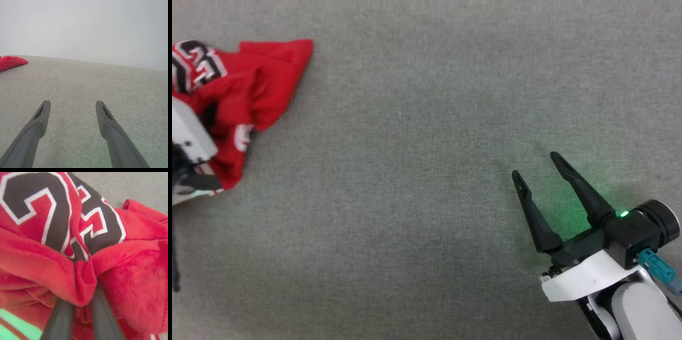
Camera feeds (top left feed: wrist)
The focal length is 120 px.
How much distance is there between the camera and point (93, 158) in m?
0.11

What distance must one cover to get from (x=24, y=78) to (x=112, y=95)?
206 mm

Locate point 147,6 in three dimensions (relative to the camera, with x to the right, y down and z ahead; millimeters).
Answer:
(217, -265, 425)

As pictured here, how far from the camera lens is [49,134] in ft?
0.45

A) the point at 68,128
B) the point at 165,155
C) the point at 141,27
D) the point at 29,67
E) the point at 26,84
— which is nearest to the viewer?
the point at 165,155

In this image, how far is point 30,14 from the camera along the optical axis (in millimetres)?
604

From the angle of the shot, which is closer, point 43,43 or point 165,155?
point 165,155

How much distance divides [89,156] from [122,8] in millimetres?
511

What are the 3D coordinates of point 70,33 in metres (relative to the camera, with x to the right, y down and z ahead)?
(-0.070, -0.249, 0.588)

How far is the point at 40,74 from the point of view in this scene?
27.4 centimetres

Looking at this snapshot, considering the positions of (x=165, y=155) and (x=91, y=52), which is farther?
(x=91, y=52)

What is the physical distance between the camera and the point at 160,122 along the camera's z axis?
14.3 centimetres

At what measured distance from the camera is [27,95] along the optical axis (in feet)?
0.68

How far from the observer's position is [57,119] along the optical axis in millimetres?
156

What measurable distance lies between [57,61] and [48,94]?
0.17 m

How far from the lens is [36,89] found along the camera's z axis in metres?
0.22

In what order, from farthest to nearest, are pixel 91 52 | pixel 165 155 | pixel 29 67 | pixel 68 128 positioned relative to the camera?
pixel 91 52, pixel 29 67, pixel 68 128, pixel 165 155

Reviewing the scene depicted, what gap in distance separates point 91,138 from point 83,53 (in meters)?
0.53

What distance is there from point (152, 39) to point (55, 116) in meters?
0.48

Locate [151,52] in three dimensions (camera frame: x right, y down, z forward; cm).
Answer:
(26.6, -12.3, 48.9)

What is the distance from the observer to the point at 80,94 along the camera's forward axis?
0.20 metres

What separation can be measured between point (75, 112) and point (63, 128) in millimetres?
30

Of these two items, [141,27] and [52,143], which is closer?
[52,143]
